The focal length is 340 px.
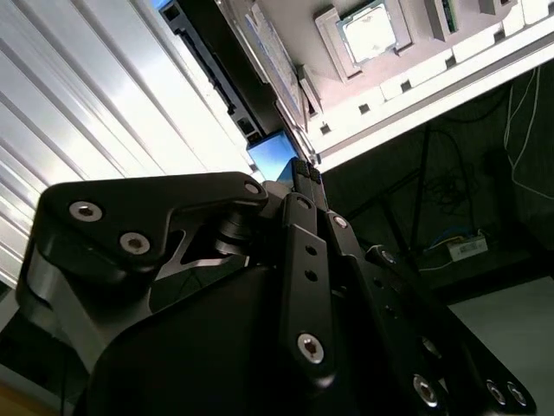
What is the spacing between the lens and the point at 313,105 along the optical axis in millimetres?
267

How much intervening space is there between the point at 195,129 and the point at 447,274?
1586 millimetres

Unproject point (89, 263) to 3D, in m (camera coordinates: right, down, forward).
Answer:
(-0.037, 0.011, 0.067)

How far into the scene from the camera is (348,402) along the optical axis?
0.065 meters

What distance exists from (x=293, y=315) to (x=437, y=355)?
52 mm

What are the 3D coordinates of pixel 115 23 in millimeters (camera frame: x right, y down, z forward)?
(-130, -148, 275)

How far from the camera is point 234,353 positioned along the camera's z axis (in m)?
0.066

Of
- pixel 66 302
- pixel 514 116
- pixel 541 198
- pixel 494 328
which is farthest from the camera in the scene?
pixel 494 328

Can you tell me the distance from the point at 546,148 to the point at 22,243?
1573mm

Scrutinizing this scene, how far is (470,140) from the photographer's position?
4.013 ft

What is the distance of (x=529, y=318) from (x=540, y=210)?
1.642ft

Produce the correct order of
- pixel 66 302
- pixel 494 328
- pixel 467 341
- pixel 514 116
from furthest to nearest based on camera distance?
pixel 494 328, pixel 514 116, pixel 467 341, pixel 66 302

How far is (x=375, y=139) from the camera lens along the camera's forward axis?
1.083 feet

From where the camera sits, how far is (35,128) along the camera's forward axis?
0.325 metres

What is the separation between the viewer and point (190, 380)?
0.188 feet

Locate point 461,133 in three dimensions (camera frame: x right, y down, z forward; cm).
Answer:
(66.0, -25.9, 120.6)

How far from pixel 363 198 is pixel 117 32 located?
1169 millimetres

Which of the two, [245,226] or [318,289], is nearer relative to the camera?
[318,289]

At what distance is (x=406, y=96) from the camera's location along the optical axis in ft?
1.009

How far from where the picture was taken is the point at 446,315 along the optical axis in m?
0.102

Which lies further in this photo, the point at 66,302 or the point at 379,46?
the point at 379,46

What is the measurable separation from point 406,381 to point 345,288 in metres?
0.034

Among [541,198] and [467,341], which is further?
[541,198]
